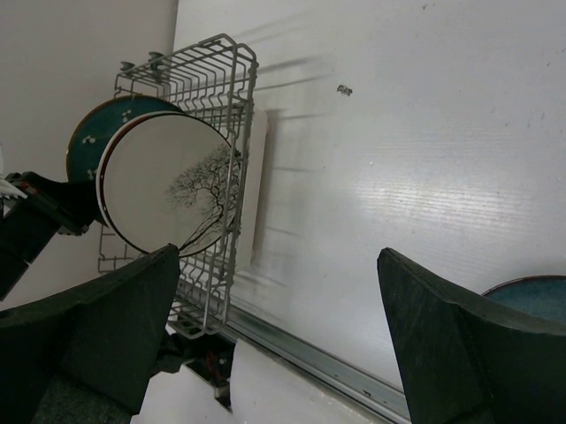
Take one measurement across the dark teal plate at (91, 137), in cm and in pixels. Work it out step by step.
Physical span ≈ 16.0 cm
Edge pixels: (67, 165), (154, 97)
Apparent span = sqrt((154 - 67)^2 + (165 - 97)^2) = 110 px
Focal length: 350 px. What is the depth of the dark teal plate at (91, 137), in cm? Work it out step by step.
Depth = focal length * physical span / apparent span = 350 * 16.0 / 110 = 50.9 cm
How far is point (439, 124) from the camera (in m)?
0.41
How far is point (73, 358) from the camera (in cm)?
7.7
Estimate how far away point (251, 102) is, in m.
0.51
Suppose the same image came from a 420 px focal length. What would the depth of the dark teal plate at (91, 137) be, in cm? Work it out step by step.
Depth = focal length * physical span / apparent span = 420 * 16.0 / 110 = 61.1 cm
